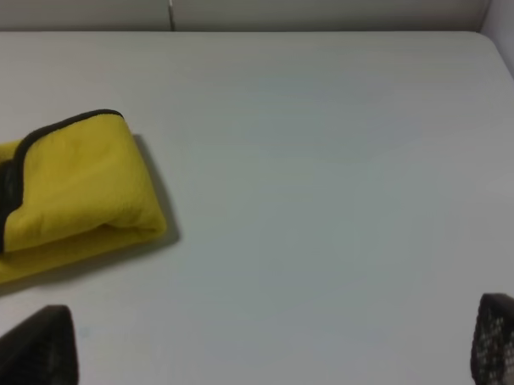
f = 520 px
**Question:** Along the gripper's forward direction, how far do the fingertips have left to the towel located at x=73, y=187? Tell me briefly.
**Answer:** That'd be 30.8 cm.

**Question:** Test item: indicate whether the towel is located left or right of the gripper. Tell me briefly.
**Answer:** Going by the photo, left.

